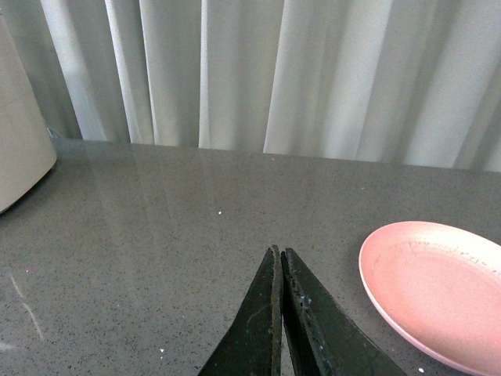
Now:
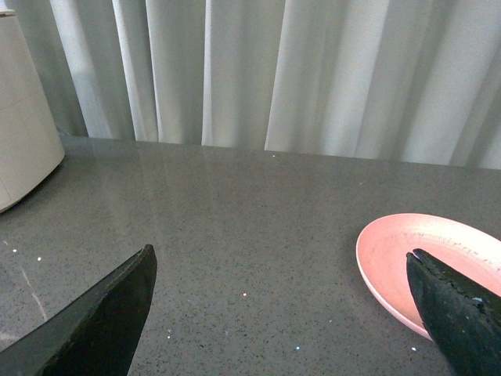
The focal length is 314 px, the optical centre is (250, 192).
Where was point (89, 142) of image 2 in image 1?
[83, 144]
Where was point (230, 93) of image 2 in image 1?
[227, 94]
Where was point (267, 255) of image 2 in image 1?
hidden
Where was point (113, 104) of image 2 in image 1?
[107, 106]
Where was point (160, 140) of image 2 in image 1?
[156, 143]
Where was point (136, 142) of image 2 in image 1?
[131, 144]
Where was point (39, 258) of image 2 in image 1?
[27, 271]
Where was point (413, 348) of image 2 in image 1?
[420, 369]
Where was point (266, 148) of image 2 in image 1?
[265, 150]
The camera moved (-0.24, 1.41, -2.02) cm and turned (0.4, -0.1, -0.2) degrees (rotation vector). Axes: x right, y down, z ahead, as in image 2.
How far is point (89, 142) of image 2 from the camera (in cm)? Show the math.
Match in image 1: (83, 144)
Lens distortion: small
With the camera's turn undone = (83, 144) rotated by (-0.4, 0.1, 0.2) degrees = (84, 146)
Parallax in x = 84 - 89 = -5 px, too small to triangulate
Estimated depth ≈ 81.2 cm
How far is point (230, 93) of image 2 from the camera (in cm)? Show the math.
Match in image 1: (227, 94)
Lens distortion: small
With the camera's turn undone = (227, 94) rotated by (-0.4, 0.1, 0.2) degrees = (228, 96)
Parallax in y = 96 - 93 = 3 px, too small to triangulate
Estimated depth ≈ 67.9 cm
